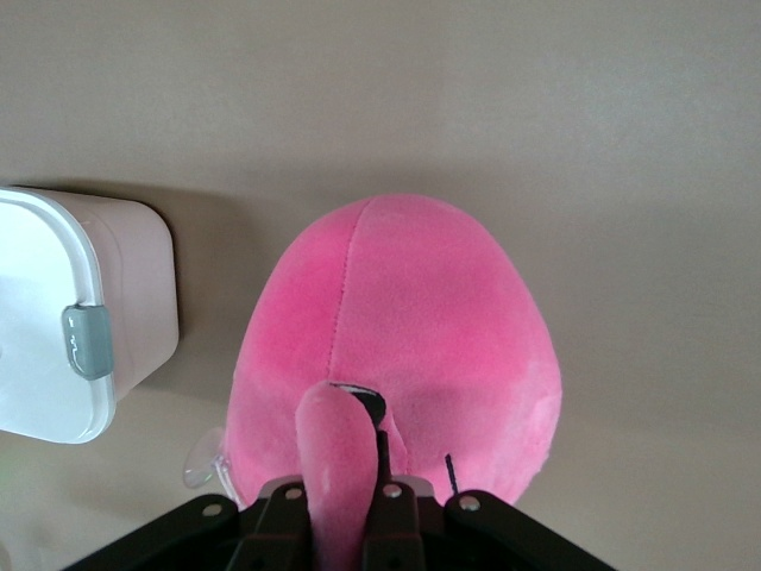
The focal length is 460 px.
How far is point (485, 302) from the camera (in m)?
0.181
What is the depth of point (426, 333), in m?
0.171
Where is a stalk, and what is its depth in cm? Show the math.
Location: (339, 464)
Endpoints: (304, 479), (377, 474)
Apparent size = sqrt((377 - 304)**2 + (479 - 474)**2) = 73 px
Actual size ~ 1.8 cm
Distance = focal length * actual size / apparent size = 460 * 1.8 / 73 = 11.3 cm
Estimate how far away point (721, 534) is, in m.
0.454
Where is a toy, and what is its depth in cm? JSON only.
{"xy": [404, 321], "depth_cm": 17.2}
